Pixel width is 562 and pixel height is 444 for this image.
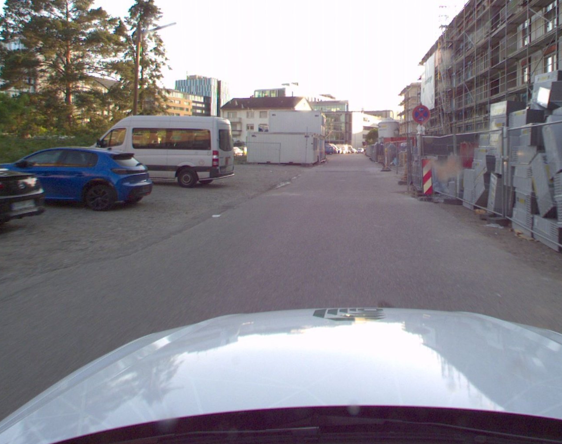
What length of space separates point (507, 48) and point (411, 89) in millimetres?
48539

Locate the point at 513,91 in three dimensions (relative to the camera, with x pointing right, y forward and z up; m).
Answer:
(12.80, 21.23, 6.96)

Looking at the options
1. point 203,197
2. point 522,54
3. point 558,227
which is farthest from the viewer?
point 522,54

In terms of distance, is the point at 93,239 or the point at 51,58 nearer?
the point at 93,239

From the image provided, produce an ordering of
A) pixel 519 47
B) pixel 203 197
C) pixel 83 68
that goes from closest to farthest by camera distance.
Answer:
pixel 203 197, pixel 519 47, pixel 83 68

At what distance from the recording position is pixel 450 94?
126 ft

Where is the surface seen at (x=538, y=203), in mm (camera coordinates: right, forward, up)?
(4236, 6580, 269)

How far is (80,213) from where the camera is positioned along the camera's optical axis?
10.7 metres

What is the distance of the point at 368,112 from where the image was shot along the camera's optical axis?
54.4m

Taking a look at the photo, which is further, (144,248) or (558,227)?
(144,248)

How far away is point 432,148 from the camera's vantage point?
51.2 ft

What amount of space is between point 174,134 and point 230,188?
9.36 ft

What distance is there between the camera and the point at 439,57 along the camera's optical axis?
39.8m

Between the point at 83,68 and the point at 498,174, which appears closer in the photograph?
the point at 498,174

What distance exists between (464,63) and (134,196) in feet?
103

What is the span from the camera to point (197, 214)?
10.8m

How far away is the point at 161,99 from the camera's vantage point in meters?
51.8

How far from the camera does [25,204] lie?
26.7ft

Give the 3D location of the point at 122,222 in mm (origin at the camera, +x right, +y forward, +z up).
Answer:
(-3195, 9563, 63)

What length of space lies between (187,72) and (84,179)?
18532 mm

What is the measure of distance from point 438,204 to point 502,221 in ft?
11.6

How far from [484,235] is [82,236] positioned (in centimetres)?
701

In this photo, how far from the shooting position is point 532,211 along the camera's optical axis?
6988 mm
